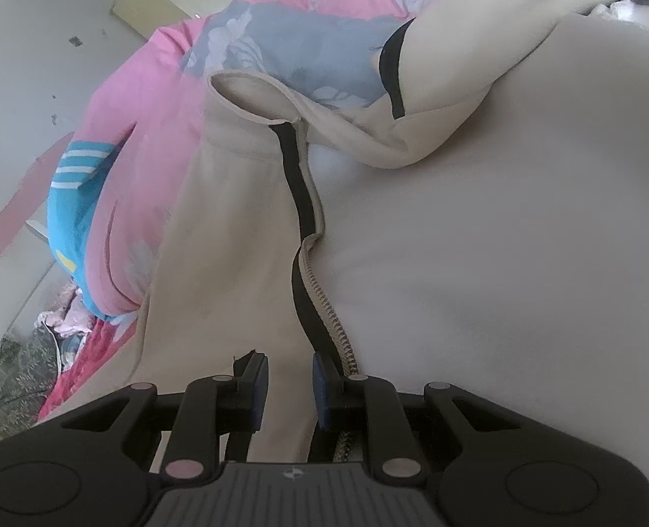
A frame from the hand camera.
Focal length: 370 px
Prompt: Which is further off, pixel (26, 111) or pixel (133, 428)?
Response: pixel (26, 111)

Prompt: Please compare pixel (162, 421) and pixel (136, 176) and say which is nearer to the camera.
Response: pixel (162, 421)

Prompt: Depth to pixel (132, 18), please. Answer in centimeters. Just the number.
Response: 168.9

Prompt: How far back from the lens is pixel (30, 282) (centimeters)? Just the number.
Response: 92.3

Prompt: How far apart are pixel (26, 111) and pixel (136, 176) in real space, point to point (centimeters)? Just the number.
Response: 144.0

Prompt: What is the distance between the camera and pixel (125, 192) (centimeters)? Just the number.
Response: 41.4

